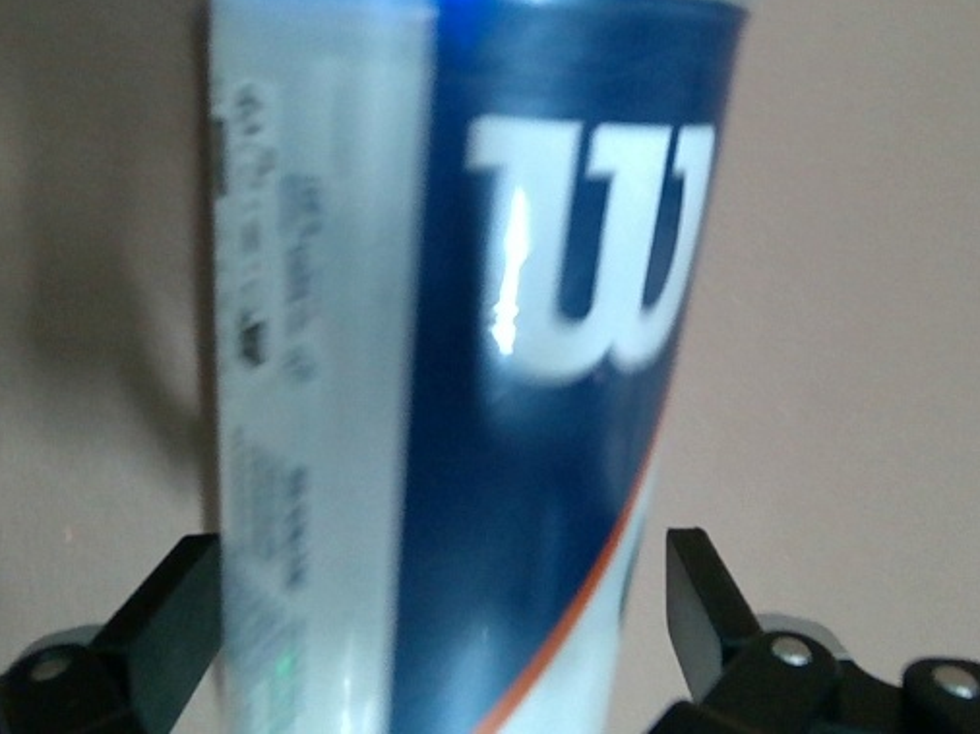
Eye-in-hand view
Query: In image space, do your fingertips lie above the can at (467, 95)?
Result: no
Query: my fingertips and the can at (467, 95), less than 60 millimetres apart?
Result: no
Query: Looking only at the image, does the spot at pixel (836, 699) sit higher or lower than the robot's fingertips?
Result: lower
